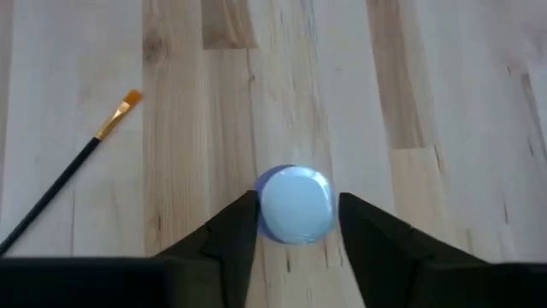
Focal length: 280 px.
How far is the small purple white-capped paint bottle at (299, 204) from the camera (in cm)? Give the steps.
Real size ≈ 2.7 cm
Endpoints: (259, 204), (334, 204)
Size in pixels = 334 − 259 = 75 px
Distance from the camera = focal length × real size / size in pixels = 280 × 2.7 / 75 = 10.1 cm
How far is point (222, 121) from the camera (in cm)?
19.9
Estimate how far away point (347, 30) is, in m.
0.22
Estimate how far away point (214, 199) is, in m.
0.19
